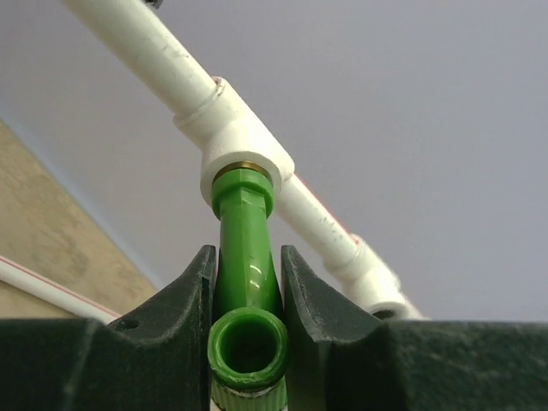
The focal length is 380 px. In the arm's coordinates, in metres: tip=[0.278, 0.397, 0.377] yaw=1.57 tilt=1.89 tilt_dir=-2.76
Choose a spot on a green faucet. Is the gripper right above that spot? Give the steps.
Green faucet: pixel (243, 221)
Where the gripper would land: (249, 252)
Offset right in the image ≈ -0.012 m
Offset up in the image ≈ -0.003 m
Image right, in the arm's axes = (cos(yaw), sin(yaw)) = (cos(1.57), sin(1.57)) = (0.001, 1.000)
Image up, in the arm's axes = (-sin(yaw), cos(yaw)) = (-1.000, 0.001)
Move = offset right × image right + offset up × image up = -0.012 × (0.001, 1.000) + (-0.003) × (-1.000, 0.001) = (0.003, -0.012) m
Goal = tip + move = (0.278, 0.397) + (0.003, -0.012) = (0.281, 0.385) m
Length of the move = √(0.003² + (-0.012)²) = 0.012 m
Lined up (within 0.02 m)? 0.012 < 0.02, so yes
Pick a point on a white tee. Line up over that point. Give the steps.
White tee: pixel (241, 143)
Where the gripper would land: (249, 252)
Offset right in the image ≈ -0.029 m
Offset up in the image ≈ 0.038 m
Image right, in the arm's axes = (cos(yaw), sin(yaw)) = (cos(1.57), sin(1.57)) = (0.001, 1.000)
Image up, in the arm's axes = (-sin(yaw), cos(yaw)) = (-1.000, 0.001)
Move = offset right × image right + offset up × image up = -0.029 × (0.001, 1.000) + 0.038 × (-1.000, 0.001) = (-0.038, -0.029) m
Goal = tip + move = (0.278, 0.397) + (-0.038, -0.029) = (0.240, 0.368) m
Length of the move = √((-0.038)² + (-0.029)²) = 0.048 m
Lined up before moving (within 0.02 m)? 0.048 ≥ 0.02, so no
